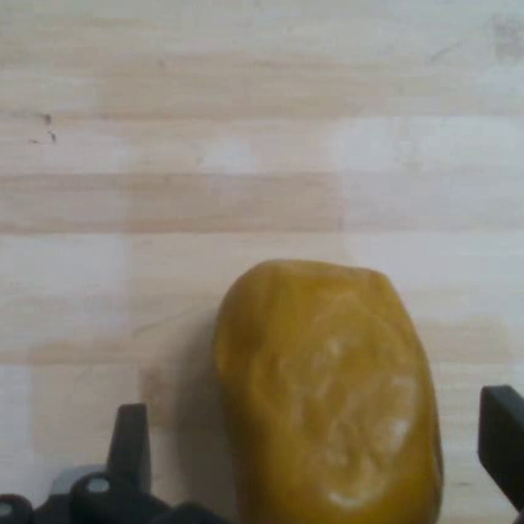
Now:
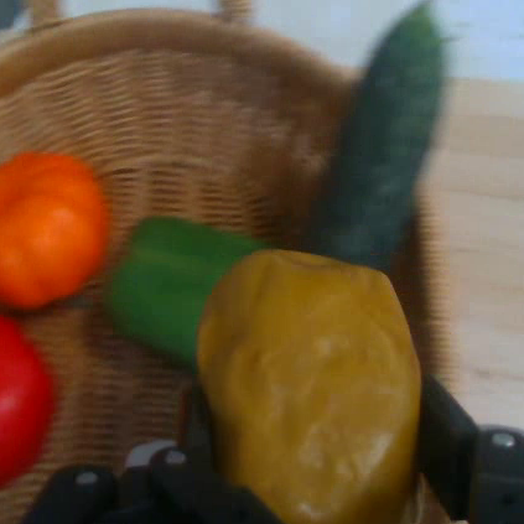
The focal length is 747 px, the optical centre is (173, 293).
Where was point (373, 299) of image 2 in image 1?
moved
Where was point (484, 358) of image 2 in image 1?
[41, 103]
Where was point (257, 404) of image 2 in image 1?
moved
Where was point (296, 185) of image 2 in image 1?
out of view
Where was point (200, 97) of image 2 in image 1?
out of view
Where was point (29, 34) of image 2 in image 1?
out of view
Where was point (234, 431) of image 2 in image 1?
moved
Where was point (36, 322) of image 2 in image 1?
out of view
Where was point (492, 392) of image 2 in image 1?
[52, 138]
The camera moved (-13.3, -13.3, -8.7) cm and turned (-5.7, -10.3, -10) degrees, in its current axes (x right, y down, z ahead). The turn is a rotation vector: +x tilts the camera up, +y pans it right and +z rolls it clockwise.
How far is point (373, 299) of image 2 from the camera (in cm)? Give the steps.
Same point in image 1: it moved, so can't triangulate
Estimated depth ≈ 17.1 cm
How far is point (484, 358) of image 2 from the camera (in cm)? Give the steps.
Same point in image 1: (41, 103)
Lens distortion: small
With the camera's turn undone = (41, 103) rotated by (5.7, 10.3, 10) degrees = (216, 16)
Shift in y = 16 - 358 = -342 px
Pixels from centre = 16 - 293 = -277 px
Depth = (focal length * move down - pixels from centre * move ahead) / shift = (747 * (-13.3) - (-277) * (-8.7)) / (-342) = (-9935.1 - 2409.9) / (-342) = -12345 / (-342) = 36.1 cm
